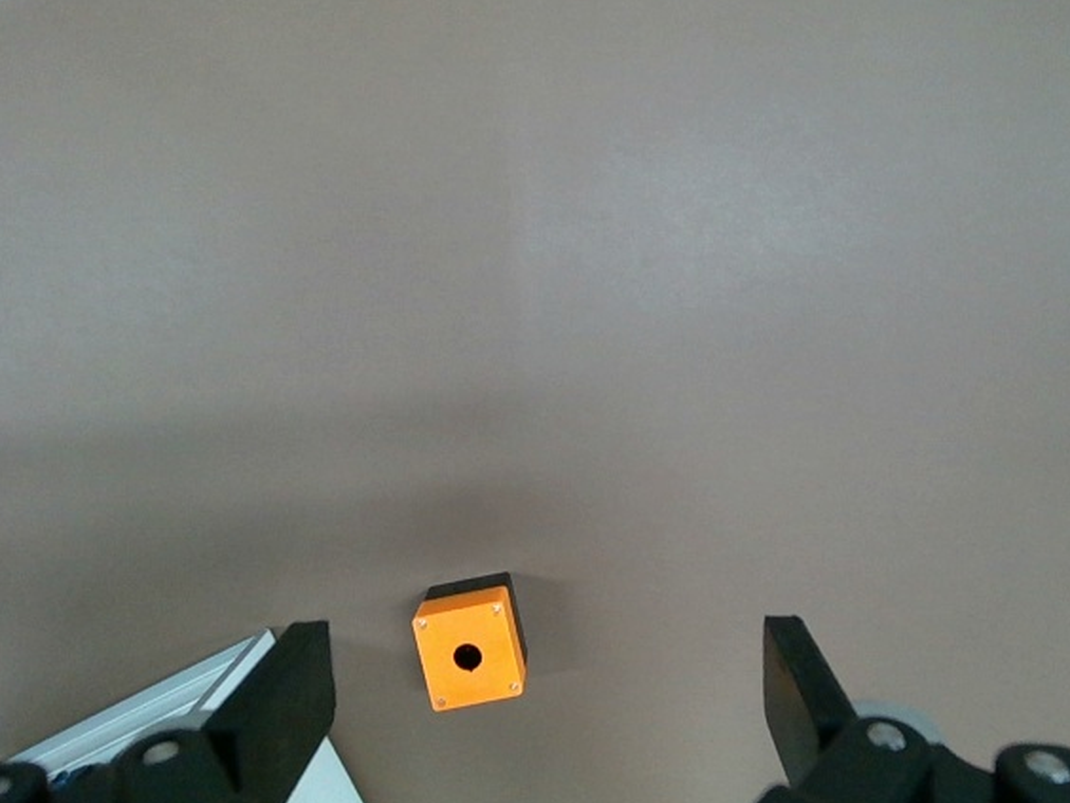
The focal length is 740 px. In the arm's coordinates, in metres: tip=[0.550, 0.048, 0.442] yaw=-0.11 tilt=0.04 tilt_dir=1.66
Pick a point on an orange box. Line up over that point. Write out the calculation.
Orange box: pixel (467, 648)
Going straight down, the gripper lands at: (582, 392)
Gap right in the picture ≈ -0.092 m
Gap up in the picture ≈ -0.194 m
Picture right, in the arm's axes = (cos(yaw), sin(yaw)) = (cos(-0.11), sin(-0.11)) = (0.994, -0.110)
Picture up, in the arm's axes = (-sin(yaw), cos(yaw)) = (0.110, 0.994)
Move = gap right × picture right + gap up × picture up = -0.092 × (0.994, -0.110) + (-0.194) × (0.110, 0.994) = (-0.113, -0.183) m
New position = tip + move = (0.550, 0.048) + (-0.113, -0.183) = (0.437, -0.135) m
Distance to move = √((-0.113)² + (-0.183)²) = 0.215 m
Lined up before moving (within 0.02 m)? 0.215 ≥ 0.02, so no
